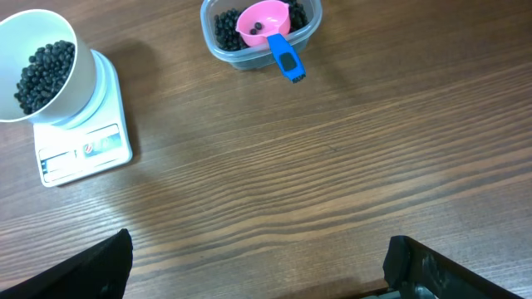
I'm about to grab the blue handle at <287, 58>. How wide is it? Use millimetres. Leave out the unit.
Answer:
25
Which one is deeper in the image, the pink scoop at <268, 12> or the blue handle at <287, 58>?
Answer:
pink scoop
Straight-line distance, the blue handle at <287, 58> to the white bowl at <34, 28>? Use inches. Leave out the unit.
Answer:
15.3
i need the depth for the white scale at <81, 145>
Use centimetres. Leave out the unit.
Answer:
41.7
